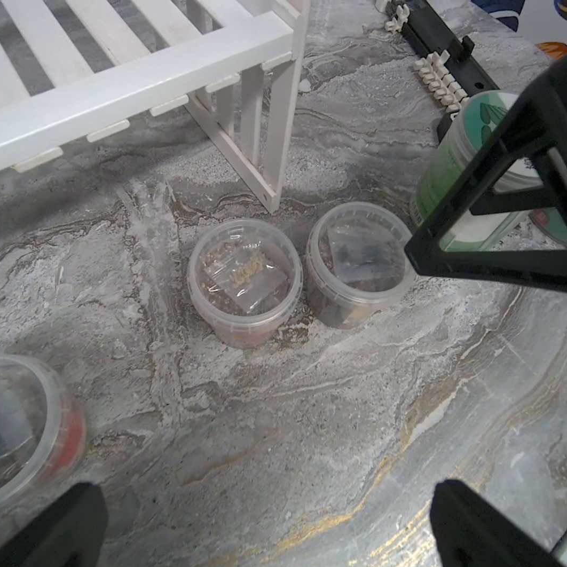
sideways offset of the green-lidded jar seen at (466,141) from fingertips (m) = 0.14 to the right
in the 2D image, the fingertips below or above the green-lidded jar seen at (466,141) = below
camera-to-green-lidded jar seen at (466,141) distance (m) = 0.25
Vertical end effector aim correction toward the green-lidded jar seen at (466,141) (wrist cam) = up
